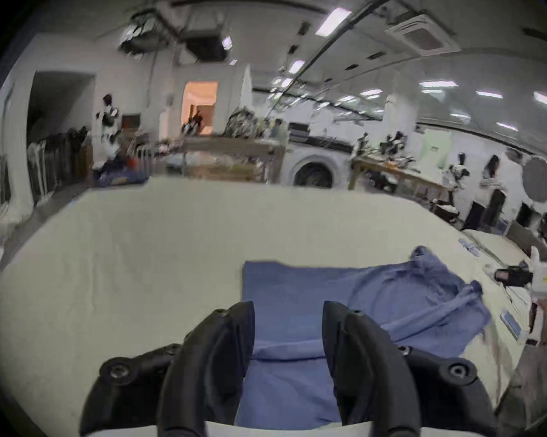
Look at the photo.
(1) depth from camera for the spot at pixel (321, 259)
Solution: ~42.1 centimetres
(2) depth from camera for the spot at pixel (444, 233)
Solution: ~66.3 centimetres
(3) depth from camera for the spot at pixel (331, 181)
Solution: ~153.4 centimetres
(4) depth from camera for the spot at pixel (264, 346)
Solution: ~21.5 centimetres
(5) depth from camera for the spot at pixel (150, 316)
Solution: ~22.1 centimetres
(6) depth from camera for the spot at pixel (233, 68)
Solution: ~454.8 centimetres
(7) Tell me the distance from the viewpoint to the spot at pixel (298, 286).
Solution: ~32.0 centimetres
